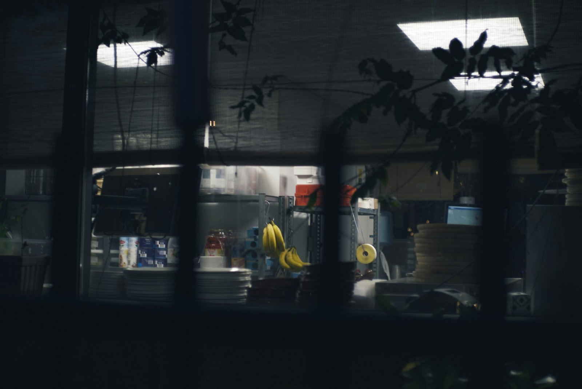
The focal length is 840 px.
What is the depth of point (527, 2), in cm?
398.1
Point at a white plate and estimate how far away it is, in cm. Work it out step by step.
Pixel: (223, 270)
Edges: (194, 270), (251, 272)
Span in the image = sqrt((251 - 194)^2 + (272 - 270)^2) = 57 px
Actual span ≈ 27.5 cm
Depth = focal length * actual span / span in the image = 840 * 27.5 / 57 = 405.3 cm
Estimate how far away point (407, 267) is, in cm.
405.6
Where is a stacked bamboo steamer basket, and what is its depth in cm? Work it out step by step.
Pixel: (447, 253)
Edges: (416, 253), (479, 253)
Span in the image = 479 - 416 = 63 px
Actual span ≈ 28.9 cm
Depth = focal length * actual span / span in the image = 840 * 28.9 / 63 = 385.3 cm
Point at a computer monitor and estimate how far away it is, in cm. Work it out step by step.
Pixel: (138, 209)
Edges: (95, 218), (178, 186)
Span in the image = sqrt((178 - 95)^2 + (218 - 186)^2) = 89 px
Actual span ≈ 45.5 cm
Depth = focal length * actual span / span in the image = 840 * 45.5 / 89 = 429.4 cm
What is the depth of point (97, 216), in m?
4.478
